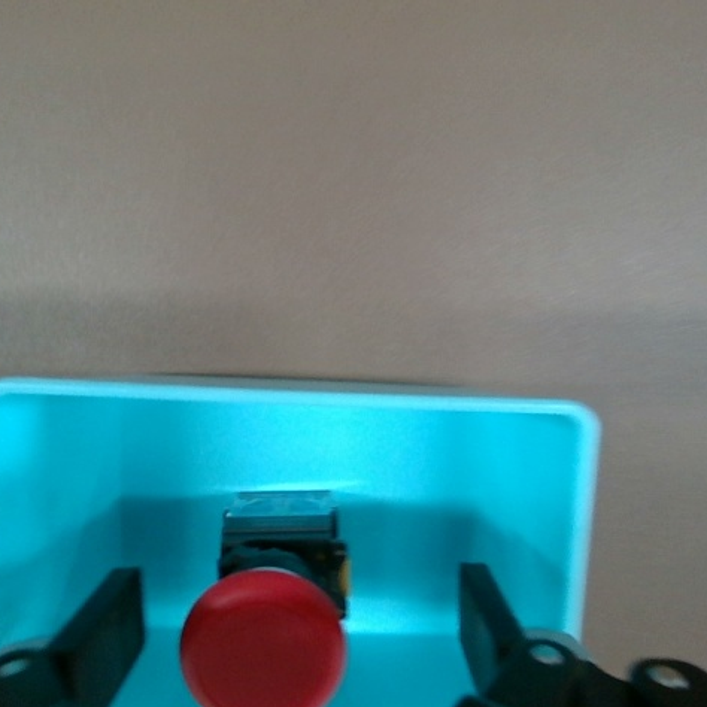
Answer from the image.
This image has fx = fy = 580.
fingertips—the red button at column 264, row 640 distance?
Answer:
I'd put it at 3.8 centimetres.
